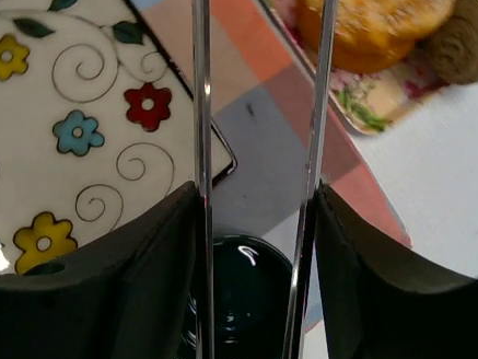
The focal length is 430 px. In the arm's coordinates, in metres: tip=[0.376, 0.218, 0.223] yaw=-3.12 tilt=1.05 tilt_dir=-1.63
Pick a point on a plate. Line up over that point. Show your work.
Plate: at (59, 132)
Going straight down, the gripper lands at: (233, 203)
Offset right in the image ≈ -0.135 m
Offset up in the image ≈ 0.052 m
Image right, in the arm's axes = (cos(yaw), sin(yaw)) = (cos(-3.12), sin(-3.12)) = (-1.000, -0.022)
Image up, in the arm's axes = (-sin(yaw), cos(yaw)) = (0.022, -1.000)
Move = offset right · image right + offset up · image up = -0.135 · (-1.000, -0.022) + 0.052 · (0.022, -1.000) = (0.136, -0.049) m
Target = tip + move = (0.376, 0.218) + (0.136, -0.049) = (0.512, 0.169) m
Length of the move = √(0.136² + (-0.049)²) = 0.145 m
Lined up before moving (within 0.02 m)? 0.145 ≥ 0.02, so no
